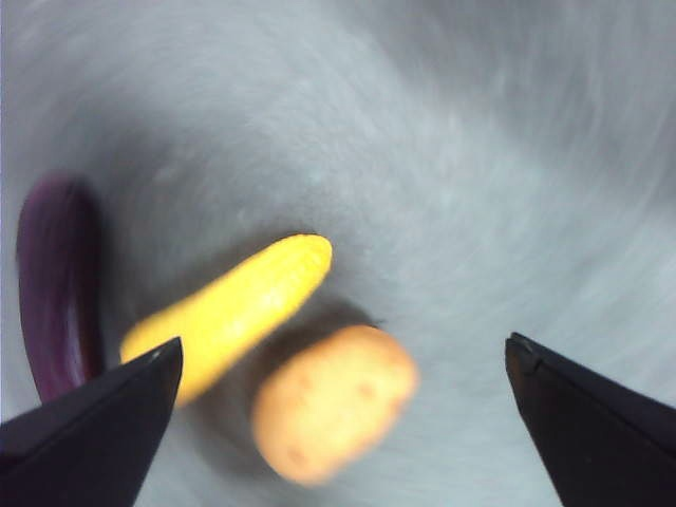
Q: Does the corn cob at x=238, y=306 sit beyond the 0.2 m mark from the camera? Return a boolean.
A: true
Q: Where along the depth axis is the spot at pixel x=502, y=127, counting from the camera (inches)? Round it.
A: About 13 in from the camera.
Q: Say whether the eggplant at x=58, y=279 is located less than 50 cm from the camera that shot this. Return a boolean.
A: true
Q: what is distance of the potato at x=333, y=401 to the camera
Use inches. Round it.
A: Somewhere near 9 in.
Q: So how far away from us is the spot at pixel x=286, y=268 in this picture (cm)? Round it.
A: I'd estimate 28 cm.
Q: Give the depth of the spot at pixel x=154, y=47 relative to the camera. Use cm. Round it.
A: The depth is 34 cm.
